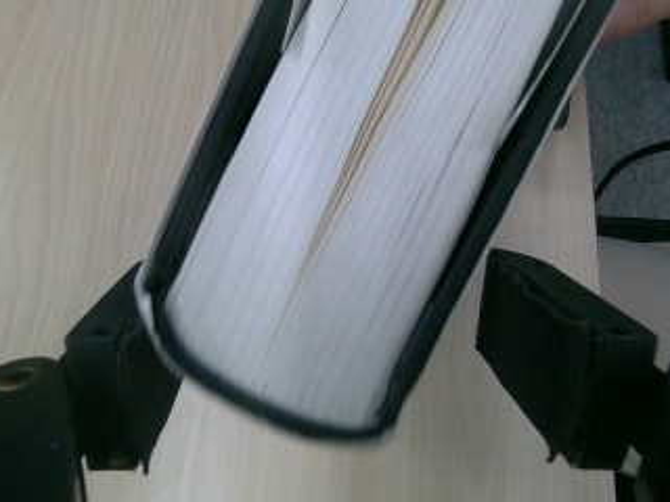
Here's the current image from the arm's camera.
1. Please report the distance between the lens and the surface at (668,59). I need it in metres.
1.161 metres
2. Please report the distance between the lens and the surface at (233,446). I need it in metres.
0.250 metres
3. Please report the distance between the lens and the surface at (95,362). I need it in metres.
0.062 metres
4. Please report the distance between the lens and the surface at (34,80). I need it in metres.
0.318 metres
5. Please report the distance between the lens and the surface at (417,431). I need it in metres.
0.259 metres
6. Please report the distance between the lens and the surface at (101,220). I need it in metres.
0.287 metres
